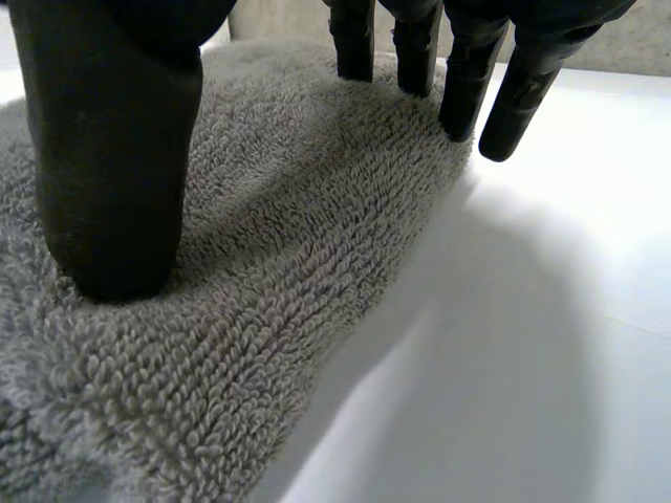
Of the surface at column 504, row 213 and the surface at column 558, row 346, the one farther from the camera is the surface at column 504, row 213.
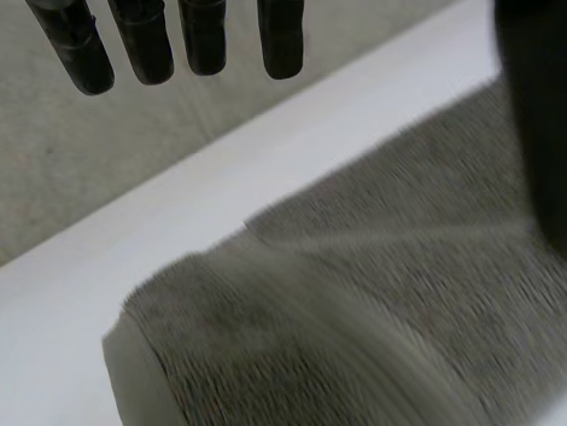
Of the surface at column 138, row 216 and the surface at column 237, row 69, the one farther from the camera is the surface at column 237, row 69.
